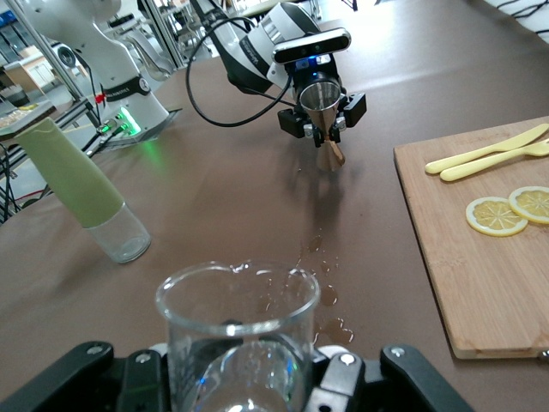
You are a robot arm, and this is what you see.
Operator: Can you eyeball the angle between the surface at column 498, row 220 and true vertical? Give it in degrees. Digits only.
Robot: 88
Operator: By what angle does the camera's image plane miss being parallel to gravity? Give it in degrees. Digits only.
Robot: 37
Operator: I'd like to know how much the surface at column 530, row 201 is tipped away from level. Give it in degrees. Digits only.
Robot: 4
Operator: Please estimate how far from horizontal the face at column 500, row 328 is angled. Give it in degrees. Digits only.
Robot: 1
